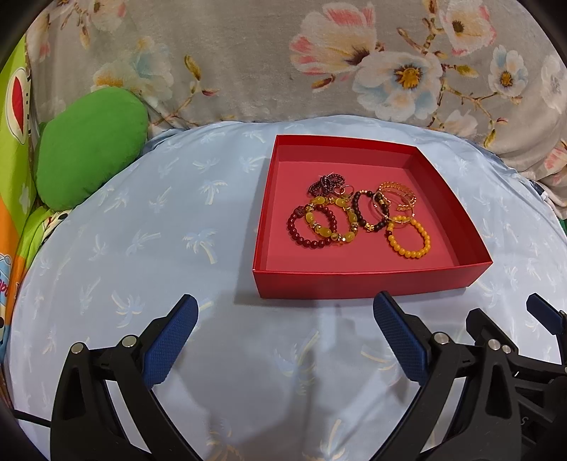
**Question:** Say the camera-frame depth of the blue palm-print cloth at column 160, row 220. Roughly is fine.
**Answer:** 26 cm

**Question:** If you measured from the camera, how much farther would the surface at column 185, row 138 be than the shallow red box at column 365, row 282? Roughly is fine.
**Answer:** 23 cm

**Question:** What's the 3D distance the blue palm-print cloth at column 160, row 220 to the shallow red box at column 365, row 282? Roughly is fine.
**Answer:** 25 cm

